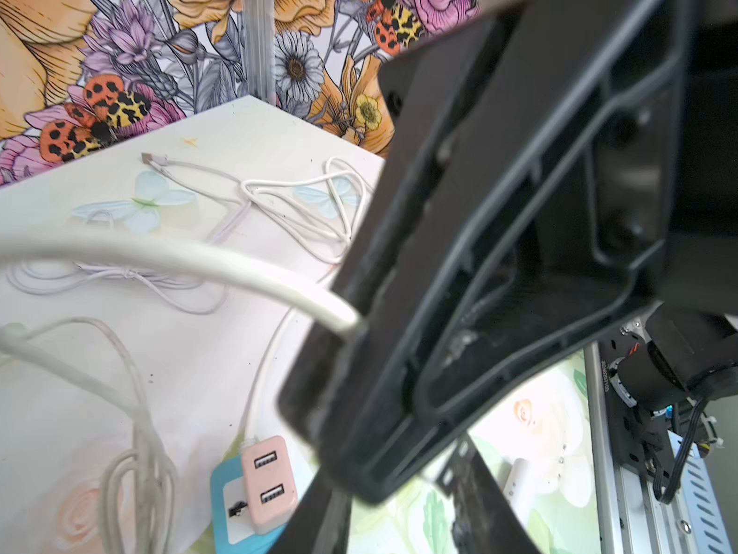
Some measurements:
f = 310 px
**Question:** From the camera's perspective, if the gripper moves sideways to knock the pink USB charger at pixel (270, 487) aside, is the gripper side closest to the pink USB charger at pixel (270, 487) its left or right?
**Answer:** left

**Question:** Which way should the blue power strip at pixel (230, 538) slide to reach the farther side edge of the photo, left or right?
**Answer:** right

